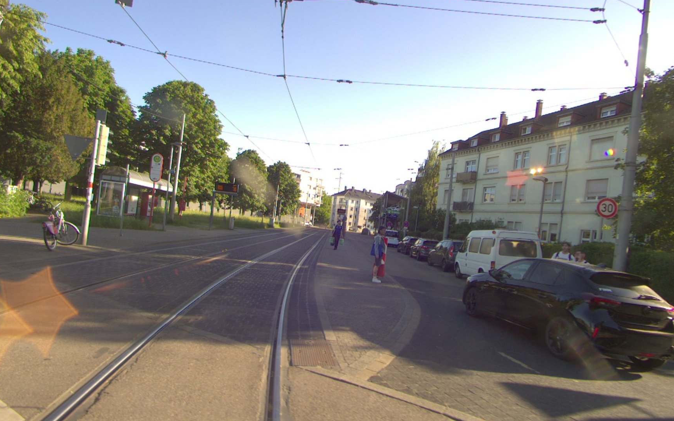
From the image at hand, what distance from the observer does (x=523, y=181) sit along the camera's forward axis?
41.2 metres

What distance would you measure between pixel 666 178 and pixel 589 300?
43.5 feet

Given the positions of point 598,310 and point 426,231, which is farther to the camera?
point 426,231

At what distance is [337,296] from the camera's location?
8.34m

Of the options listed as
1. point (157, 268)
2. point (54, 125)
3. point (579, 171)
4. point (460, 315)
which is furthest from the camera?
point (579, 171)

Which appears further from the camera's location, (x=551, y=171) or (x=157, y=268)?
(x=551, y=171)

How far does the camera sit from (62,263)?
332 inches

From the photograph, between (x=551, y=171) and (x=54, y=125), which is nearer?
(x=54, y=125)

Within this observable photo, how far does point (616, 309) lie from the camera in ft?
17.3

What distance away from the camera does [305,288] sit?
8953mm

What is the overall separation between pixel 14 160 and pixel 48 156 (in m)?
2.08

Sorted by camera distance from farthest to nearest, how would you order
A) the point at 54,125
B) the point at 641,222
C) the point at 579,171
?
the point at 579,171
the point at 54,125
the point at 641,222

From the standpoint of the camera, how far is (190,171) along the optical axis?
3826cm

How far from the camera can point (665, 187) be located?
1329 centimetres

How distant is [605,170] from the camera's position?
3295cm

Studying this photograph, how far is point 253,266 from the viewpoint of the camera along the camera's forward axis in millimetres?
11765

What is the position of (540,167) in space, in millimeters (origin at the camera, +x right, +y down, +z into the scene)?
(20842, -4260, 39578)

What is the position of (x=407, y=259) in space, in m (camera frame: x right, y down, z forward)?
(4.91, 3.28, 26.49)

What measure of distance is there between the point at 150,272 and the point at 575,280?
334 inches

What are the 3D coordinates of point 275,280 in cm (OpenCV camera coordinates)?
(-155, 171, 965)

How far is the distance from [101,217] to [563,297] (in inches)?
744

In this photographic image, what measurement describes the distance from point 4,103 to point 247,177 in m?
57.9

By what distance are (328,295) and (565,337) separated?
14.7ft
